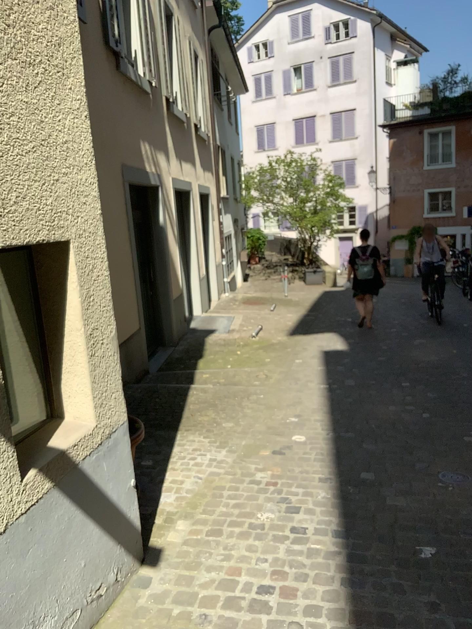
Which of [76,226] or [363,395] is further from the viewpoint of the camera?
[363,395]

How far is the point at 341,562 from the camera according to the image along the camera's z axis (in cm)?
240

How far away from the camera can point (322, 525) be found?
8.92ft

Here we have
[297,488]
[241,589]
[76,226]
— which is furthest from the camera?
[297,488]

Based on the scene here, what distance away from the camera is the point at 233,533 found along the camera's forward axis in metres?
2.69

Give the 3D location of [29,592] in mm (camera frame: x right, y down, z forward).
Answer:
(-672, 905, 1703)

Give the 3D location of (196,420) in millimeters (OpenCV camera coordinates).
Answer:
(-346, 925, 4523)

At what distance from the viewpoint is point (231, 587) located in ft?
7.43

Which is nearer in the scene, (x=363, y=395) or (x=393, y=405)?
(x=393, y=405)

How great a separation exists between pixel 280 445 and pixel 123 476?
1760mm

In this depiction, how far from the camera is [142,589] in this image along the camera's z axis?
2283 mm

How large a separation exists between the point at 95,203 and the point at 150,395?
3.08m

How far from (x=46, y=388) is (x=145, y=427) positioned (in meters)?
2.04

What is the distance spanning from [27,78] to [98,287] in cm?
80

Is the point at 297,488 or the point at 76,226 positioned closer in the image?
the point at 76,226

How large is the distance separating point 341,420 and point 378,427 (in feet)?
1.09

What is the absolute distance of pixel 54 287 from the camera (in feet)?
6.70

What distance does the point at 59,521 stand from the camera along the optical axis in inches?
73.6

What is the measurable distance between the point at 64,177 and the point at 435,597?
7.28ft

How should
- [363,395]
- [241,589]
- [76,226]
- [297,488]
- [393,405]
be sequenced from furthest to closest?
[363,395]
[393,405]
[297,488]
[241,589]
[76,226]

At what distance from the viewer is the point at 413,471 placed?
3309 millimetres

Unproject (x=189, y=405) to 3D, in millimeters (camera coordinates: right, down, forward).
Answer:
(-450, 876, 4965)

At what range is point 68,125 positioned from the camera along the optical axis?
1.98 meters
